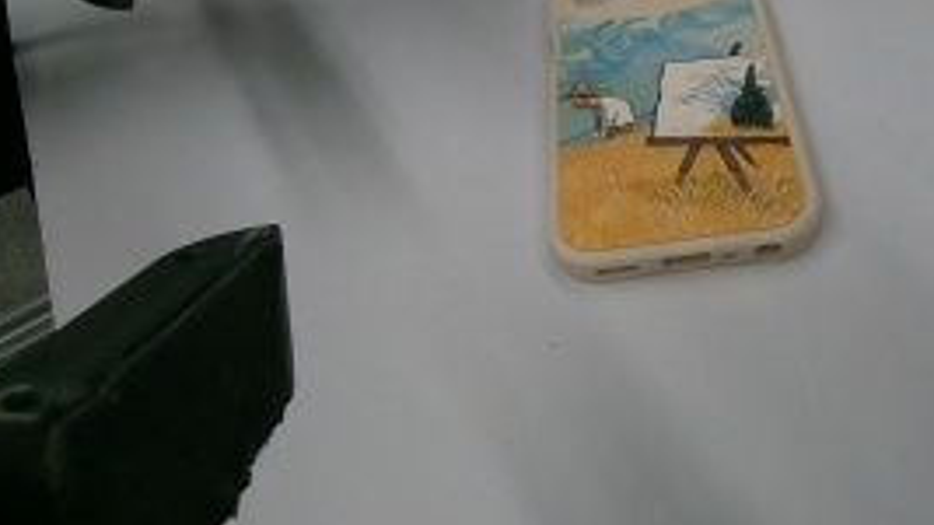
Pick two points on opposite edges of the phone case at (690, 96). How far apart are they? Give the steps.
Real size ≈ 7.7 cm
Endpoints: (554, 114), (787, 85)
Apparent size = √((787 - 554)² + (114 - 85)²) = 235 px
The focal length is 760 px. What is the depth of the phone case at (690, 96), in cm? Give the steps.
Depth = focal length · real size / apparent size = 760 · 7.7 / 235 = 24.9 cm
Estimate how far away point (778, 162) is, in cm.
22.7
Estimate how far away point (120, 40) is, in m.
0.372
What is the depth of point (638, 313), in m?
0.217
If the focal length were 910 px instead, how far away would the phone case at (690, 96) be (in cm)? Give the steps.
Depth = focal length · real size / apparent size = 910 · 7.7 / 235 = 29.8 cm
